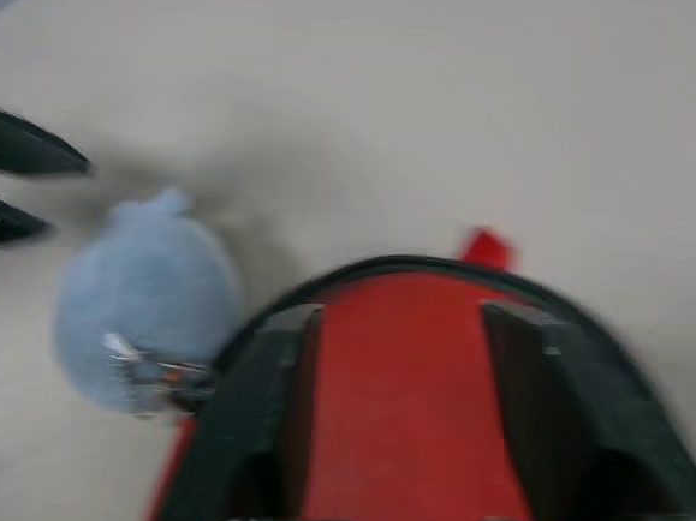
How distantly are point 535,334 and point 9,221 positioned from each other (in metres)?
0.20

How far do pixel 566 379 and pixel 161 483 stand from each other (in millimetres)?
176

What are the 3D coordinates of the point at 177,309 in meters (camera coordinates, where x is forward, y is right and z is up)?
(0.185, -0.067, -0.019)

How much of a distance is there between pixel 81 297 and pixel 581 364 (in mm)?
178

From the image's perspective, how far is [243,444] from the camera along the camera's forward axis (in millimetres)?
60

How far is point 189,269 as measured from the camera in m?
0.19

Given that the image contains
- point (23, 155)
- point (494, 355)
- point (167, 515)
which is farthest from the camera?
point (23, 155)

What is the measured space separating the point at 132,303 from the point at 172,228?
3.5 centimetres

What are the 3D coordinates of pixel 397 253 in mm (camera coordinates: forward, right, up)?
(228, 24, 3)

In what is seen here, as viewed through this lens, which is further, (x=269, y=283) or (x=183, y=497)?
(x=269, y=283)

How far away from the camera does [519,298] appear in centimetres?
18.8

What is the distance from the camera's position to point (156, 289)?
0.604 ft

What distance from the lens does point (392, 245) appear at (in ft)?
0.76

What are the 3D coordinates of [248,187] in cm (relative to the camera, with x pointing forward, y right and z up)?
(27.2, -5.7, 4.2)

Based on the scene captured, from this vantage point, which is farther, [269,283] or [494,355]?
[269,283]

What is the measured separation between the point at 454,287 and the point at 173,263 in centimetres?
11.5

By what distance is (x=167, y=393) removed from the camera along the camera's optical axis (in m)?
0.18

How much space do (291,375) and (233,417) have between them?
10 millimetres

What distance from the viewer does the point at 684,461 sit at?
0.198ft

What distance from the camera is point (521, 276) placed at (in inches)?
7.83

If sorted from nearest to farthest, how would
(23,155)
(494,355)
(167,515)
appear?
(167,515), (494,355), (23,155)

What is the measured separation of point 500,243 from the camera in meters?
0.22

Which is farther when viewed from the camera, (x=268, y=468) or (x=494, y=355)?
(x=494, y=355)
